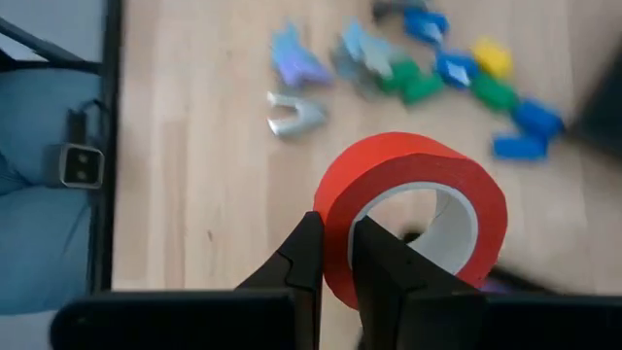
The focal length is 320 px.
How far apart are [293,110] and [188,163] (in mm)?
128

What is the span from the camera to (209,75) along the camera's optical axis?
34.7 cm

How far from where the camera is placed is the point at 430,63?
299 millimetres

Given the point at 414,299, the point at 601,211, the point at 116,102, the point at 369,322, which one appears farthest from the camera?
the point at 116,102

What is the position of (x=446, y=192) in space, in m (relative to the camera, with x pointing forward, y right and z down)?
(0.101, 0.044, 0.005)

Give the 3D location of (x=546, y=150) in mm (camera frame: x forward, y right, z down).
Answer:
(255, 193, -20)

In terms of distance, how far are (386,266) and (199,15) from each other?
1.247ft

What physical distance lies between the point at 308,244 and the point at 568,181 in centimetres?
29.0

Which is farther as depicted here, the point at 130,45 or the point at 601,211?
the point at 130,45

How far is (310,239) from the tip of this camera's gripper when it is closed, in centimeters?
2.9

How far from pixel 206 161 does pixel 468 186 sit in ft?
0.94

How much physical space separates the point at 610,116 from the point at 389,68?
0.18 metres

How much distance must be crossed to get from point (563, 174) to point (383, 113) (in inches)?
6.39

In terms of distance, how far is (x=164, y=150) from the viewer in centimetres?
34.9

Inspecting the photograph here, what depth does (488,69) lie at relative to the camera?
0.891 ft

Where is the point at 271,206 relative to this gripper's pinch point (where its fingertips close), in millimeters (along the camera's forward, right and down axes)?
(208, -49, 13)

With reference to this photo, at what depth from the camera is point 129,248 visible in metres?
0.35

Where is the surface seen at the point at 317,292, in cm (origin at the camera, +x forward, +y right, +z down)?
(7.0, 0.2, 2.6)

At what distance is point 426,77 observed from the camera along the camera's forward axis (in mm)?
283

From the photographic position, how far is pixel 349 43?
27.3 centimetres

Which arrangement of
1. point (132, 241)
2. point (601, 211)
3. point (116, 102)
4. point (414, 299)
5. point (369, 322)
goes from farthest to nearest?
point (116, 102) > point (132, 241) > point (601, 211) > point (369, 322) > point (414, 299)

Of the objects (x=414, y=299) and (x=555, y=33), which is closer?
(x=414, y=299)

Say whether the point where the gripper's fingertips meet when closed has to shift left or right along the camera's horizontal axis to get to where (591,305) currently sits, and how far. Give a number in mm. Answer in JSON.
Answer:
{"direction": "right", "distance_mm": 20}

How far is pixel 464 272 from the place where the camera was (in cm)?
11.1

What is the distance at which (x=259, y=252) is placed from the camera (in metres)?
0.32

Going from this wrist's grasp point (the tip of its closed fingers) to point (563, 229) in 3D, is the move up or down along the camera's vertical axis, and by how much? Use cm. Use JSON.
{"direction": "down", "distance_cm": 2.8}
